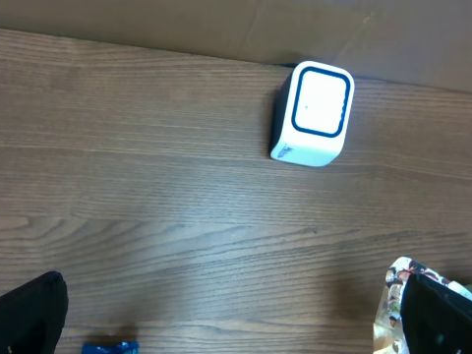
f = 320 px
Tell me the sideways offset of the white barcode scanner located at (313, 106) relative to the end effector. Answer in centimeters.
Looks like 10.8 cm to the right.
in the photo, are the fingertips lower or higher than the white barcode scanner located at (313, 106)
In the photo, the fingertips appear lower than the white barcode scanner located at (313, 106).
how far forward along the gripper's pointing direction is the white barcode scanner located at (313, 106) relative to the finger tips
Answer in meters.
Roughly 0.345 m.
